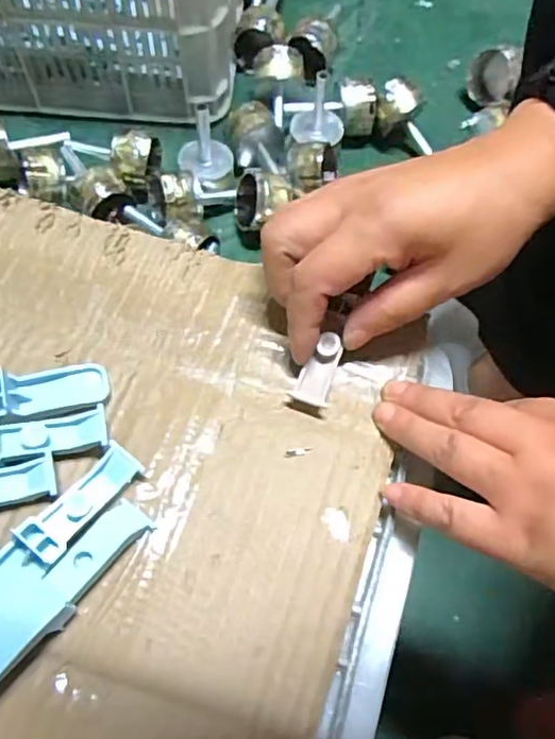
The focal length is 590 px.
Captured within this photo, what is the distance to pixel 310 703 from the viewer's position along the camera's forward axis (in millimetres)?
223

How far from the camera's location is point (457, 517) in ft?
0.781

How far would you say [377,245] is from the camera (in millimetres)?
260

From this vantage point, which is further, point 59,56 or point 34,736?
point 59,56

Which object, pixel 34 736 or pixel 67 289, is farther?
pixel 67 289

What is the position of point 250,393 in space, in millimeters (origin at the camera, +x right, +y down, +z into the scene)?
(-14, 15, 293)

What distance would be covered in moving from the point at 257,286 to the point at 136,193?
0.450m

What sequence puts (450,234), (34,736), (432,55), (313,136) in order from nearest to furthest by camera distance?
1. (34,736)
2. (450,234)
3. (313,136)
4. (432,55)

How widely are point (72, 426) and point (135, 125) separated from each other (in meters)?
0.627

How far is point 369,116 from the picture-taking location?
2.510ft

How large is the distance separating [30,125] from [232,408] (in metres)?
0.672

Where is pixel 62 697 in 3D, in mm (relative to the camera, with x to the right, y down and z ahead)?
(-87, 133, 218)

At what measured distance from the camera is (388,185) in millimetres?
263

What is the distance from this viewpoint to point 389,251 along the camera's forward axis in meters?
0.260

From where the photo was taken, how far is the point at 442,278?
0.271 m

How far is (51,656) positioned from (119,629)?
29 mm

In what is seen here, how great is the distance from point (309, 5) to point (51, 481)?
866 millimetres

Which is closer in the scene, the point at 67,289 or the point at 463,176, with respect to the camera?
the point at 463,176

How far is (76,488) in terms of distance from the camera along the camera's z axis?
25.1 cm

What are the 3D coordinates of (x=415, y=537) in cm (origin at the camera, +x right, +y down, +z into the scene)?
(6.5, 8.3, 27.4)

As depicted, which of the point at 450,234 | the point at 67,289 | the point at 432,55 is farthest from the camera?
the point at 432,55

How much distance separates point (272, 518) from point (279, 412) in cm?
5.4

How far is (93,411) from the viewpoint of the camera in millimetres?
271
